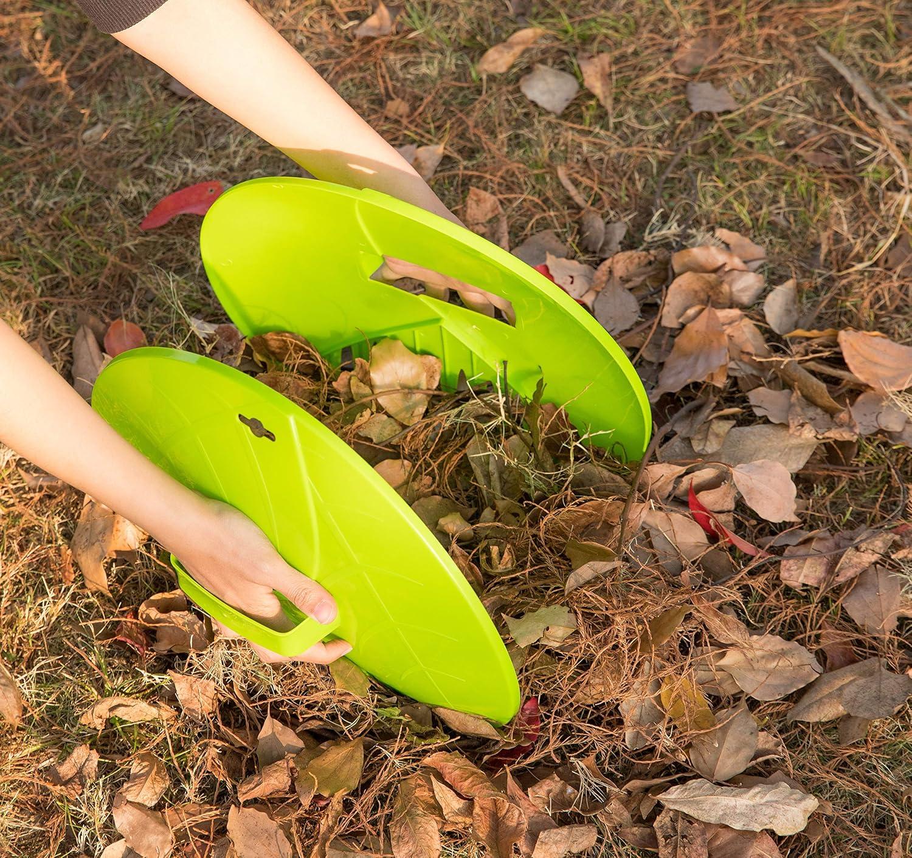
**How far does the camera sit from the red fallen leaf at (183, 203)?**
Approx. 117.2 centimeters

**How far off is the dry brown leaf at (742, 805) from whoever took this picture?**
Approx. 87.8 centimeters

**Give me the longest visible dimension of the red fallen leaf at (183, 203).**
Approx. 8.3 centimeters

